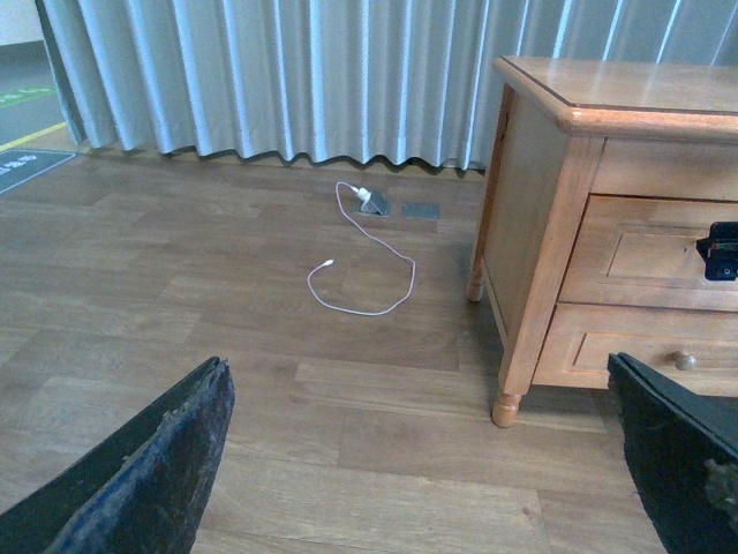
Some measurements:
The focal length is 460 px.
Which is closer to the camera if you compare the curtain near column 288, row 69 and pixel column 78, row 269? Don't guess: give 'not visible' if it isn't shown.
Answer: Pixel column 78, row 269
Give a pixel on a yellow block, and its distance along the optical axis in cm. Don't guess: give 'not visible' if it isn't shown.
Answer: not visible
